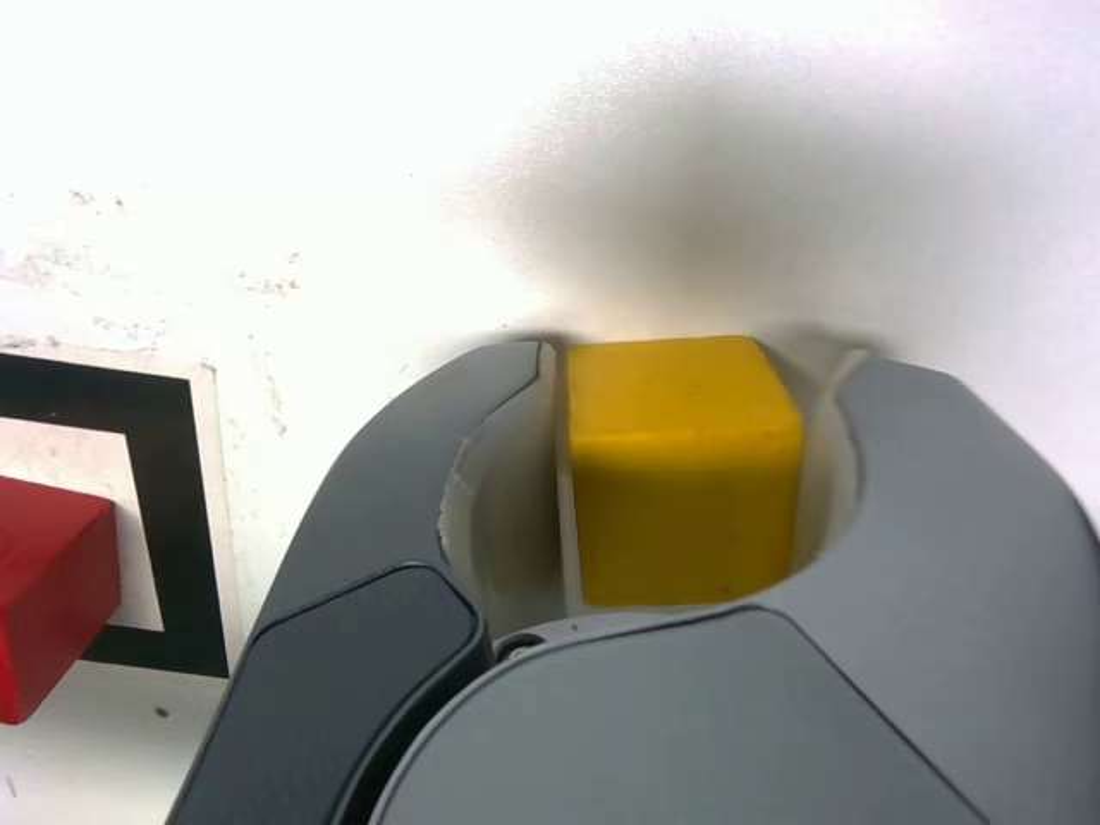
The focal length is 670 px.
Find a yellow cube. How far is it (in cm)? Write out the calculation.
Position in the image: (684, 428)
Endpoints: (573, 478), (799, 465)
Size in pixels = √((799 - 573)² + (478 - 465)²) = 226 px
Physical size ≈ 3.7 cm
Depth = focal length · physical size / size in pixels = 670 · 3.7 / 226 = 11.0 cm
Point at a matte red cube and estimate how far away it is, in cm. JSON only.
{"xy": [59, 542], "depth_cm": 16.1}
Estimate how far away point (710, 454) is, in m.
0.110
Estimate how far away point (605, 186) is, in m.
0.133
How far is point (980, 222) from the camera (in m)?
0.133
